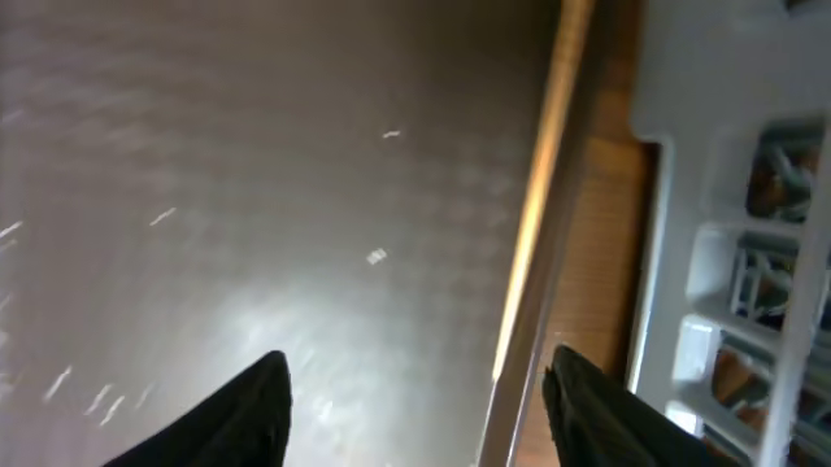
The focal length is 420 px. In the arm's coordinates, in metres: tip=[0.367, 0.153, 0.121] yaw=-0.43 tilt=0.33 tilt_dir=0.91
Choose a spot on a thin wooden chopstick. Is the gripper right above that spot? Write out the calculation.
Thin wooden chopstick: at (538, 193)
Going straight down, the gripper lands at: (393, 272)
Error right in the picture ≈ 0.075 m
Error up in the picture ≈ 0.041 m
Picture right, in the arm's axes = (cos(yaw), sin(yaw)) = (cos(-0.43), sin(-0.43)) = (0.909, -0.417)
Picture up, in the arm's axes = (-sin(yaw), cos(yaw)) = (0.417, 0.909)
Move = error right × picture right + error up × picture up = 0.075 × (0.909, -0.417) + 0.041 × (0.417, 0.909) = (0.085, 0.006) m
Goal = tip + move = (0.367, 0.153) + (0.085, 0.006) = (0.452, 0.159) m
Length of the move = √(0.085² + 0.006²) = 0.085 m
Lined up (within 0.02 m)? 0.085 ≥ 0.02, so no
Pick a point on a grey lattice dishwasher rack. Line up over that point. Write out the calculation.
Grey lattice dishwasher rack: at (727, 195)
Going straight down, the gripper lands at: (393, 272)
Error right in the picture ≈ 0.131 m
Error up in the picture ≈ 0.041 m
Picture right, in the arm's axes = (cos(yaw), sin(yaw)) = (cos(-0.43), sin(-0.43)) = (0.909, -0.417)
Picture up, in the arm's axes = (-sin(yaw), cos(yaw)) = (0.417, 0.909)
Move = error right × picture right + error up × picture up = 0.131 × (0.909, -0.417) + 0.041 × (0.417, 0.909) = (0.136, -0.017) m
Goal = tip + move = (0.367, 0.153) + (0.136, -0.017) = (0.503, 0.136) m
Length of the move = √(0.136² + (-0.017)²) = 0.137 m
Lined up to begin with (within 0.02 m)? 0.137 ≥ 0.02, so no
